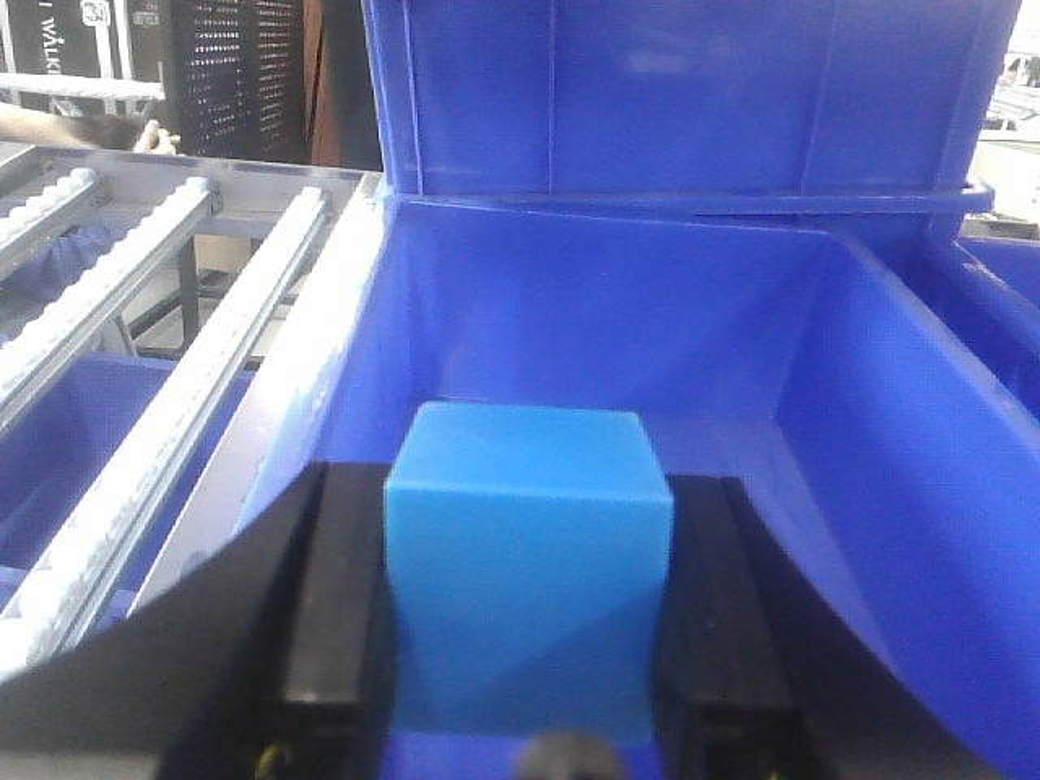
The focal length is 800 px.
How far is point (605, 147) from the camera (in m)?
0.605
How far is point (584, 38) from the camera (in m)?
0.568
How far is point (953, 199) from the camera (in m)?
0.619
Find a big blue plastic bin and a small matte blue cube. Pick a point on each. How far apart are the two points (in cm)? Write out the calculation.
Big blue plastic bin: pixel (878, 423), depth ≈ 51.3 cm
Small matte blue cube: pixel (528, 561), depth ≈ 9.7 cm
Difference across the image ≈ 23.7 cm
Depth difference = 51.3 - 9.7 = 41.6 cm
Total distance = √(difference across the image² + depth difference²) = √(23.7² + 41.6²) = 47.9 cm
